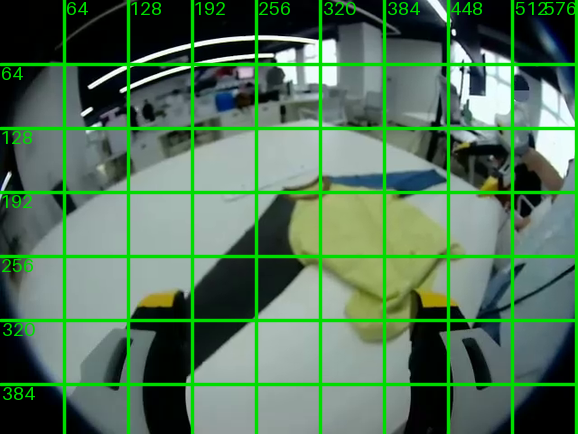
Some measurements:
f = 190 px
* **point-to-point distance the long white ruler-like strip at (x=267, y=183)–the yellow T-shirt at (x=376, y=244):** 333 mm
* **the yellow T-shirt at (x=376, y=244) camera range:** 323 mm
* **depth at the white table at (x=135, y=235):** 376 mm
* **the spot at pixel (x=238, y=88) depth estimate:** 4373 mm
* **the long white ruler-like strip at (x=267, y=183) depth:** 528 mm
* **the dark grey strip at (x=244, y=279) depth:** 291 mm
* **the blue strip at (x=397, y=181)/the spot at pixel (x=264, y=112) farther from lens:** the spot at pixel (x=264, y=112)
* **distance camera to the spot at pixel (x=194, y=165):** 683 mm
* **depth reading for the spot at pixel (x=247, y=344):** 208 mm
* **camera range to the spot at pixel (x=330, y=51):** 4112 mm
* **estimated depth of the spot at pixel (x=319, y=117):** 2111 mm
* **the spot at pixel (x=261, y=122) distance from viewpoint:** 2241 mm
